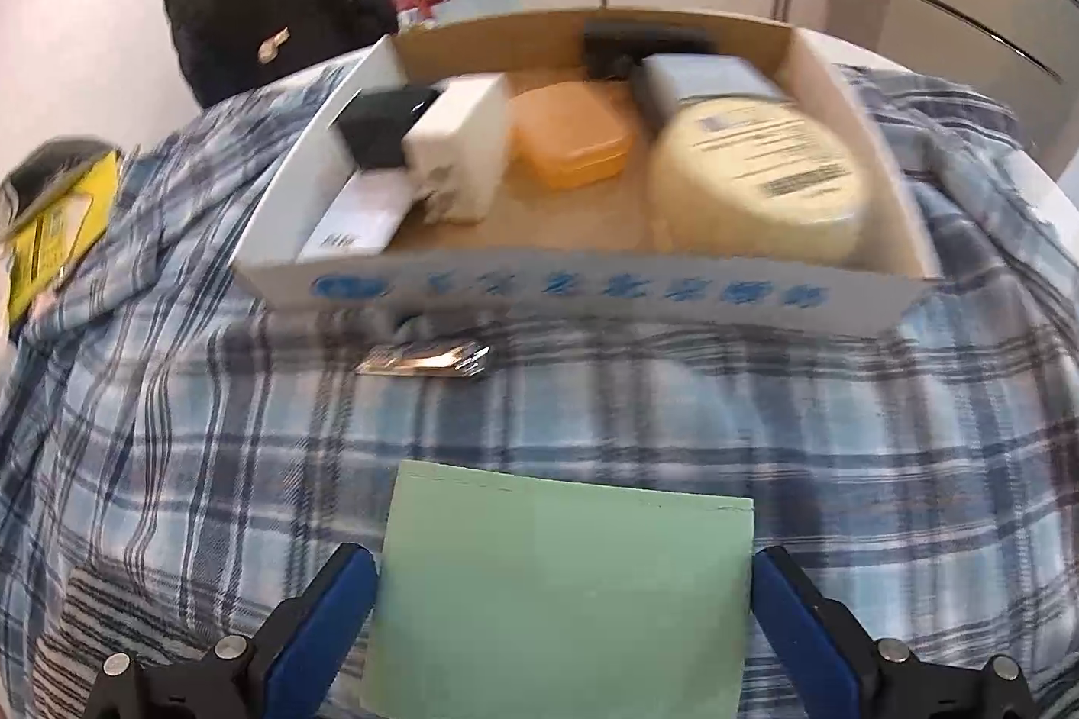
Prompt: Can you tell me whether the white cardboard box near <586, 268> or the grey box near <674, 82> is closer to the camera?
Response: The white cardboard box

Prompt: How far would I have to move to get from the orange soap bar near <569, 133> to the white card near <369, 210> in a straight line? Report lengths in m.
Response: About 0.087 m

